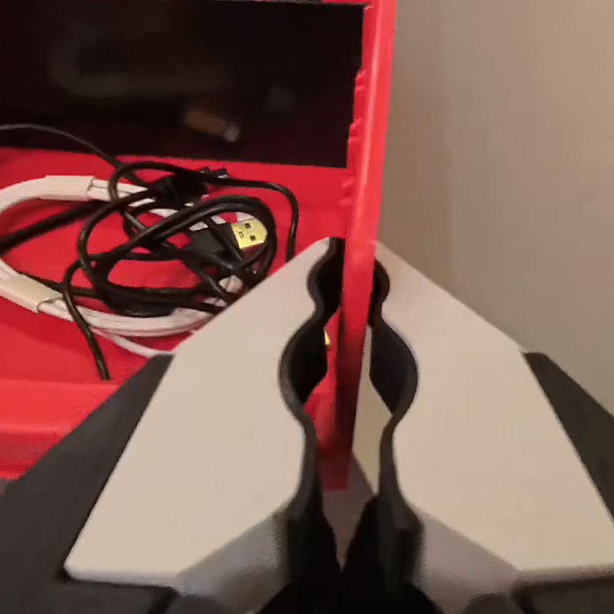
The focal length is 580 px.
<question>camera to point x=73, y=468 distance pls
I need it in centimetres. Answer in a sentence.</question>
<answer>I'd estimate 7.9 cm.</answer>
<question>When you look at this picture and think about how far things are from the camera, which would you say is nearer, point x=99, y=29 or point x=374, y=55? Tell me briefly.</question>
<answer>Point x=374, y=55, I think.</answer>
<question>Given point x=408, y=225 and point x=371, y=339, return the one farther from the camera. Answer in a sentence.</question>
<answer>The farther one is point x=408, y=225.</answer>
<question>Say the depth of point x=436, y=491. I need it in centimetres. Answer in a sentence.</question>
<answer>That's 7.2 cm.</answer>
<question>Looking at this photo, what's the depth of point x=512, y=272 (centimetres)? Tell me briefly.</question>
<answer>22.9 cm, roughly.</answer>
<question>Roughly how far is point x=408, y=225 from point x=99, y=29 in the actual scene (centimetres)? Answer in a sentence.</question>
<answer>My estimate is 13.9 cm.</answer>
